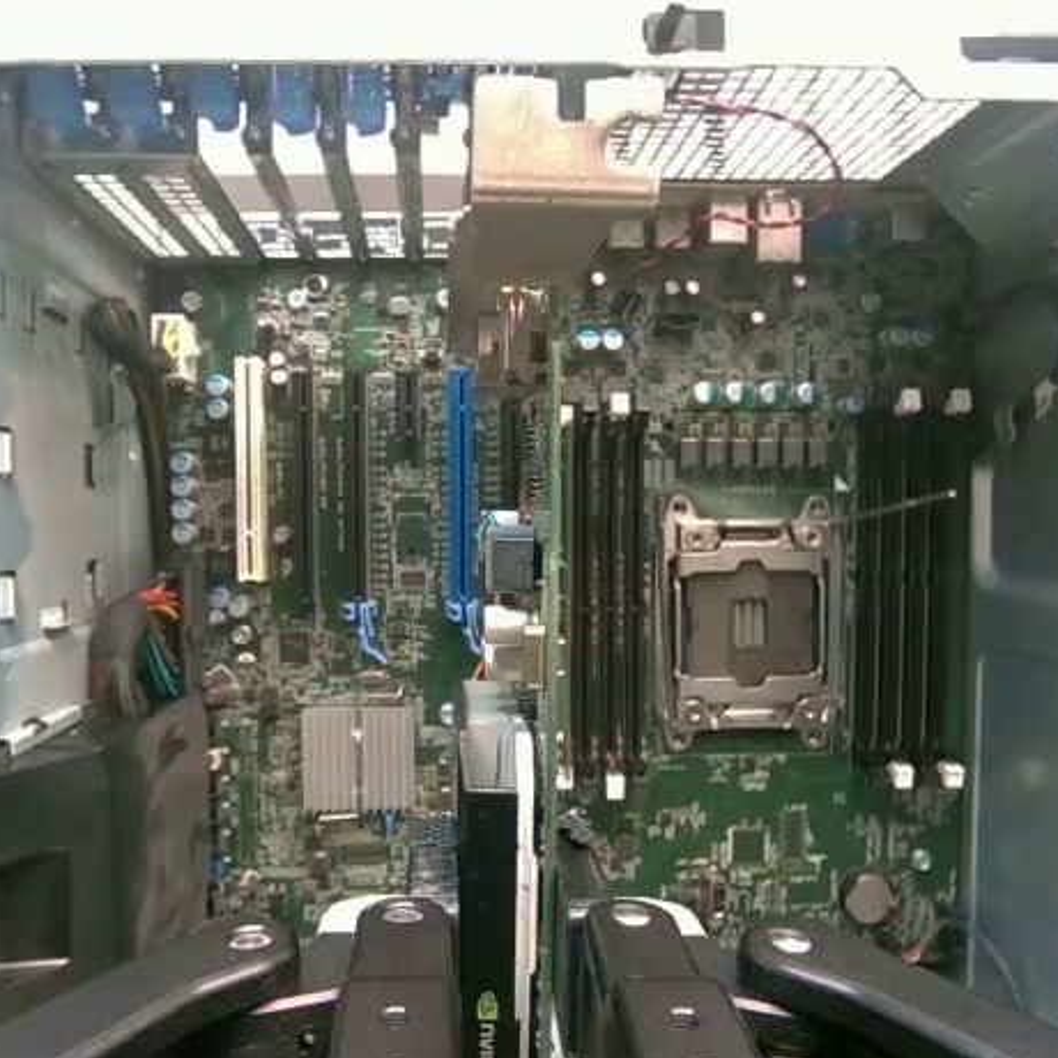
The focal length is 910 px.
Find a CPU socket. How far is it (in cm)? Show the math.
Pixel: (748, 596)
Opposite edges: (748, 520), (748, 727)
Size in pixels = 727 - 520 = 207 px
Physical size ≈ 8.3 cm
Distance from the camera = focal length * physical size / size in pixels = 910 * 8.3 / 207 = 36.5 cm
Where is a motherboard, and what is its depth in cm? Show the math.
Pixel: (681, 523)
Opposite edges: (209, 588), (964, 577)
Size in pixels = sqrt((964 - 209)^2 + (588 - 577)^2) = 755 px
Physical size ≈ 30.4 cm
Distance from the camera = focal length * physical size / size in pixels = 910 * 30.4 / 755 = 36.6 cm
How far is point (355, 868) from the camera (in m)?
0.37
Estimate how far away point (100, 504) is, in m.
0.31
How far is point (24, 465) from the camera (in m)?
0.25
